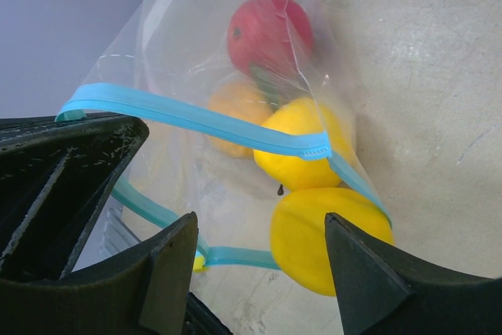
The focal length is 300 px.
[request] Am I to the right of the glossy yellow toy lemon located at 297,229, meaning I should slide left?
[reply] No.
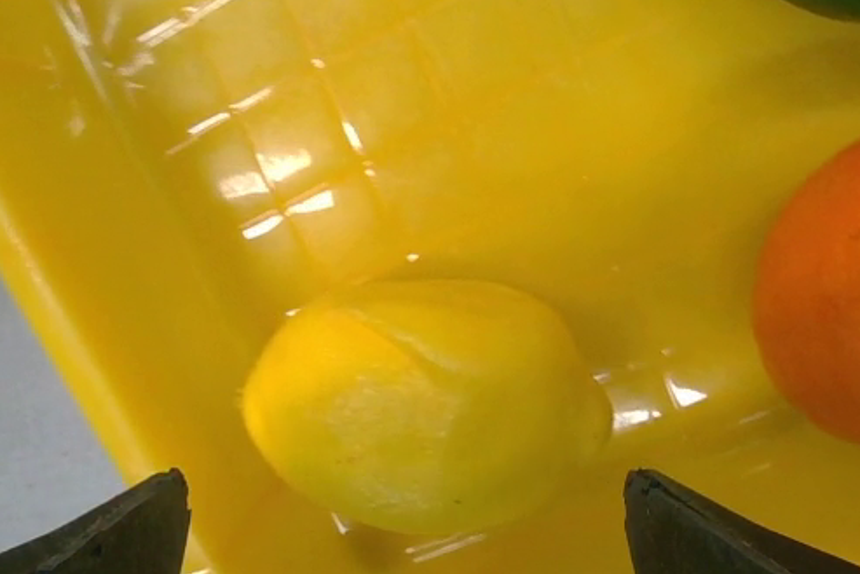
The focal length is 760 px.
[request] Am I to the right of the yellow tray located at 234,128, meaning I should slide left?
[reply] Yes.
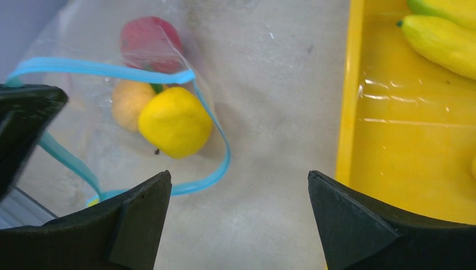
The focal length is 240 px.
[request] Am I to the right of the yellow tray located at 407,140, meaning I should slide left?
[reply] No.
